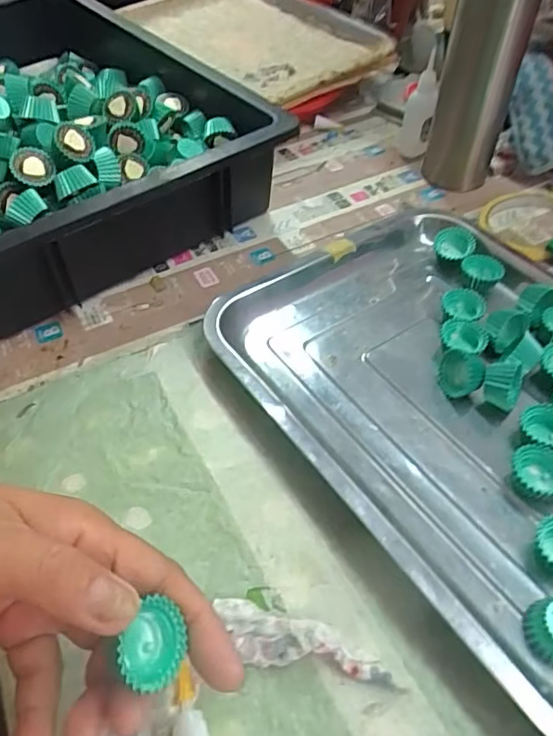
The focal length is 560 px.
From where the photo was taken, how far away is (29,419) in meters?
0.375

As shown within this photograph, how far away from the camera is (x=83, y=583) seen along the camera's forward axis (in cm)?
20.4

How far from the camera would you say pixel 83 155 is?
1.381ft

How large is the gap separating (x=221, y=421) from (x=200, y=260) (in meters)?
0.173

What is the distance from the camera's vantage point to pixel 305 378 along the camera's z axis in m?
0.394

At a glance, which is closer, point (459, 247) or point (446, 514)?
point (446, 514)

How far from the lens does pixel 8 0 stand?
64.8cm

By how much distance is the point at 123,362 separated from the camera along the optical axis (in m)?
0.408

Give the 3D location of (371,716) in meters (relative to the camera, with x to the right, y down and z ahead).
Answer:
(0.044, 0.163, 0.270)

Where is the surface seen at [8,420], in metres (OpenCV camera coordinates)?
(-0.181, 0.035, 0.374)

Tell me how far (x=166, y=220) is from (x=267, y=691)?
0.392m

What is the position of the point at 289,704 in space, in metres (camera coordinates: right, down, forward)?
(0.006, 0.161, 0.273)

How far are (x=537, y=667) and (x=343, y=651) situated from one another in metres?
0.093

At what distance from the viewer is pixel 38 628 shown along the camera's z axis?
9.69 inches

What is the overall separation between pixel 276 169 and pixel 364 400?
1.017 ft

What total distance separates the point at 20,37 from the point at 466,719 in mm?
825

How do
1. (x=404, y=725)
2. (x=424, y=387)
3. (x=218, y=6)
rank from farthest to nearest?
(x=218, y=6) > (x=424, y=387) > (x=404, y=725)

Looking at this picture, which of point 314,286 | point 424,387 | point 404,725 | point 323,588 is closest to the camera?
point 404,725

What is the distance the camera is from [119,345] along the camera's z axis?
0.426 m

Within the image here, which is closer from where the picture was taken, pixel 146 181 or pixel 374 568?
pixel 374 568

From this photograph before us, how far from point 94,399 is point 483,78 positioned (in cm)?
42.5

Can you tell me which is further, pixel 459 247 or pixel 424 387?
pixel 459 247

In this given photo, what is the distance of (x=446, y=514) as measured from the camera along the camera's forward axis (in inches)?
13.10
